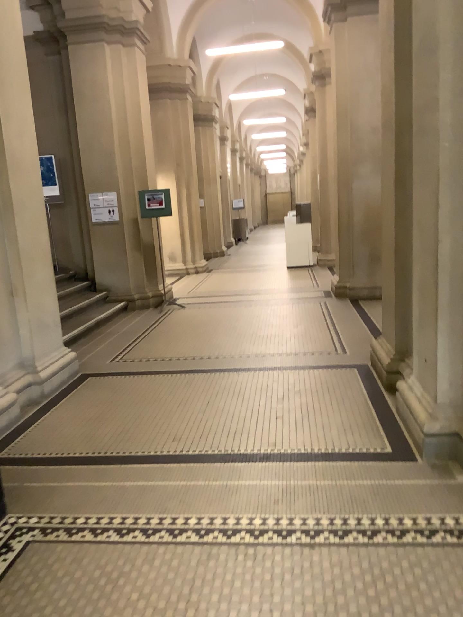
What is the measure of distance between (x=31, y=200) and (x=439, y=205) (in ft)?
10.2

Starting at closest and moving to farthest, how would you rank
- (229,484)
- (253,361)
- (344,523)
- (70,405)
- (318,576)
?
(318,576) < (344,523) < (229,484) < (70,405) < (253,361)

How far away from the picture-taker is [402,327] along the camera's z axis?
353 cm

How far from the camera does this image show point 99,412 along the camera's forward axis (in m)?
3.86

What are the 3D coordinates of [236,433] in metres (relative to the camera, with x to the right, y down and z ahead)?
(0.03, 0.84, 3.37)

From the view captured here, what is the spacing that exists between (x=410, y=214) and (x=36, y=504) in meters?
2.85

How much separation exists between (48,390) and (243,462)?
6.71ft

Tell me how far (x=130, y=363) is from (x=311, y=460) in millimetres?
2492

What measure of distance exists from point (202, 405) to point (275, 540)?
1.71m

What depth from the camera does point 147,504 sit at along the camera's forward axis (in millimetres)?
2611

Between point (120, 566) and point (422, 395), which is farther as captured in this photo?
point (422, 395)

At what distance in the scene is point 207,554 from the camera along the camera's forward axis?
220cm

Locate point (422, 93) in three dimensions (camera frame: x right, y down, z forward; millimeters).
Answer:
(1015, -1140, 2738)

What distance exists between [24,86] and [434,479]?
4.07 metres

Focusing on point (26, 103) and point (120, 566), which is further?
point (26, 103)

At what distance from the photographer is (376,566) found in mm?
2068

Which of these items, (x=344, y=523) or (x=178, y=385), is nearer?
(x=344, y=523)

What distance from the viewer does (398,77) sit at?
3.58 meters

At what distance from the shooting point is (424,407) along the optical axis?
2961 mm

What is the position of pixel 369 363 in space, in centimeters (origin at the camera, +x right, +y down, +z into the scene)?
(121, 51, 453)

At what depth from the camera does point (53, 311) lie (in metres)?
4.57

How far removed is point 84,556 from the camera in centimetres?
223

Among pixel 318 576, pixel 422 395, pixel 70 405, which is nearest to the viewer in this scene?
pixel 318 576
